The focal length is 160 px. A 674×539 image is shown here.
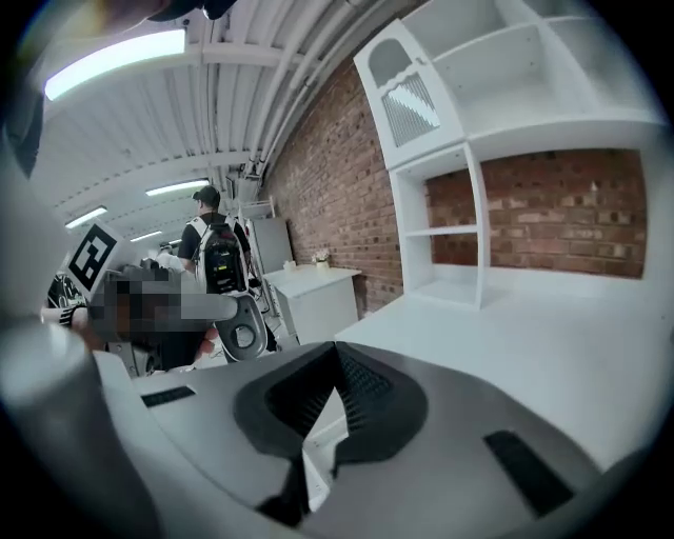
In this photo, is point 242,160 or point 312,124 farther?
point 242,160

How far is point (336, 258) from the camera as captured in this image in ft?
5.044

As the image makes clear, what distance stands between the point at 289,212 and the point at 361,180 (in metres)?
1.567

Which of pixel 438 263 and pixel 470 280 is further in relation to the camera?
pixel 438 263

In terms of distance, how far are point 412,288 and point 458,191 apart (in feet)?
1.618

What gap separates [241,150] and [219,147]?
0.385 metres

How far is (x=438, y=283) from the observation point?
62.3 centimetres

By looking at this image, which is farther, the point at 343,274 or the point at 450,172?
the point at 343,274

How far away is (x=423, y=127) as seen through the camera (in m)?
0.361

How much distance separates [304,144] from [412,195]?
1.536 metres

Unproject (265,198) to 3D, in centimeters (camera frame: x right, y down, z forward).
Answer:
(-164.8, -154.1, 329.0)

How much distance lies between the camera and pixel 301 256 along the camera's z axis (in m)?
2.282

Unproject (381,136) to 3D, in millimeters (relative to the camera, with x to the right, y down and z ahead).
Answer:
(168, -488, 486)

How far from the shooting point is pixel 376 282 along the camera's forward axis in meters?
1.168

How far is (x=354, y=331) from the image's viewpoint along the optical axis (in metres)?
0.452

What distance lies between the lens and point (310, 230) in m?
1.850

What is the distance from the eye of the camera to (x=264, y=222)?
2.123 m
